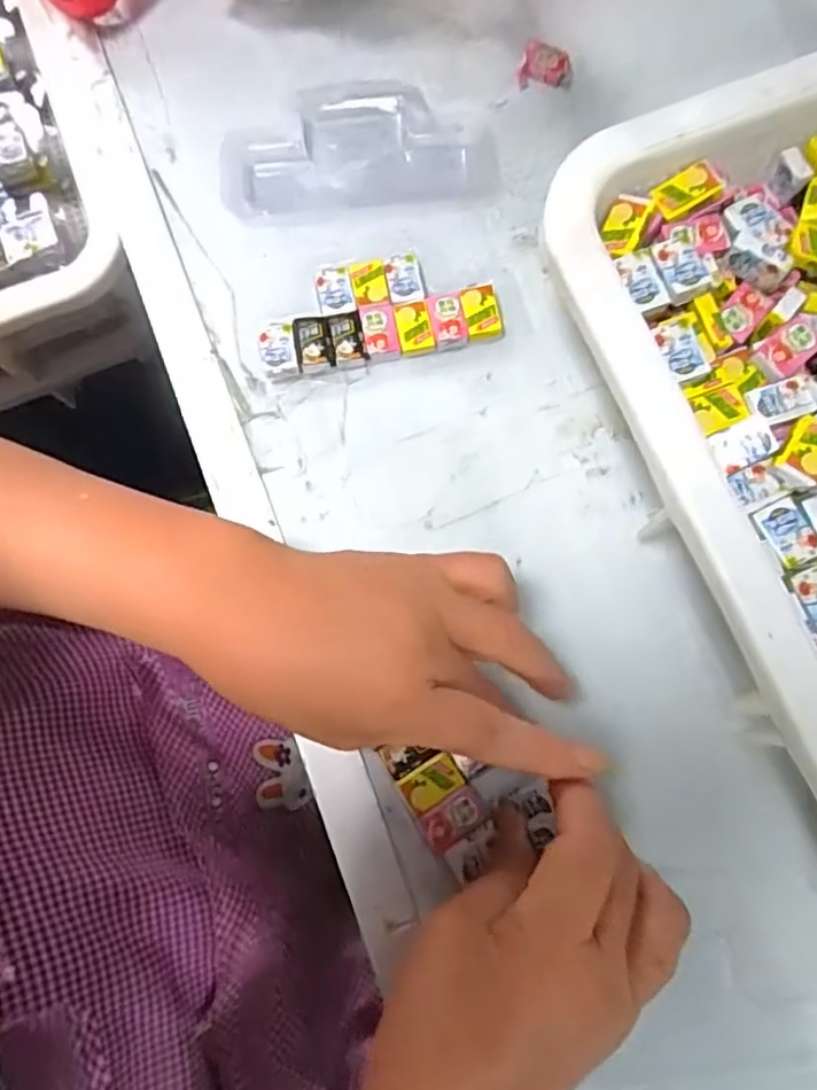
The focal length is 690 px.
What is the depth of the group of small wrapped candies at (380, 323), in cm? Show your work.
Opposite edges: (257, 338), (498, 295)
True size ≈ 12.1 cm
Apparent size = sqrt((498 - 257)^2 + (338 - 295)^2) = 245 px
Distance = focal length * true size / apparent size = 690 * 12.1 / 245 = 34.1 cm
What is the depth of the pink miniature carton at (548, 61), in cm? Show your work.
Opposite edges: (517, 70), (572, 69)
True size ≈ 2.9 cm
Apparent size = sqrt((572 - 517)^2 + (70 - 69)^2) = 55 px
Distance = focal length * true size / apparent size = 690 * 2.9 / 55 = 36.4 cm
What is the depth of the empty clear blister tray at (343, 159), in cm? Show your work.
Opposite edges: (220, 163), (492, 135)
True size ≈ 14.2 cm
Apparent size = sqrt((492 - 220)^2 + (163 - 135)^2) = 273 px
Distance = focal length * true size / apparent size = 690 * 14.2 / 273 = 35.9 cm
